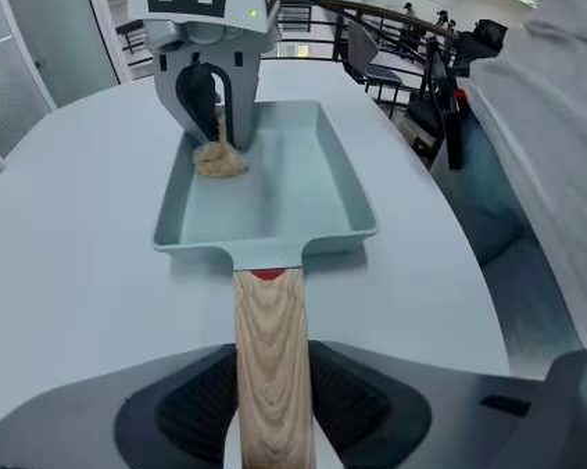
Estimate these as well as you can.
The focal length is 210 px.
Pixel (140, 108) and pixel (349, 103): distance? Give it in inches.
roughly 14.4 in
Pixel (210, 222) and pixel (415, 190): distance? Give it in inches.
roughly 8.4 in
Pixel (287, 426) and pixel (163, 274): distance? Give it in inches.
roughly 5.4 in
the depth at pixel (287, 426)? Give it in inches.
Around 3.0 in.
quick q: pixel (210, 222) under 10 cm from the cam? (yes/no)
no
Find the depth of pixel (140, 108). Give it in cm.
The camera is 28.9 cm from pixel (140, 108).
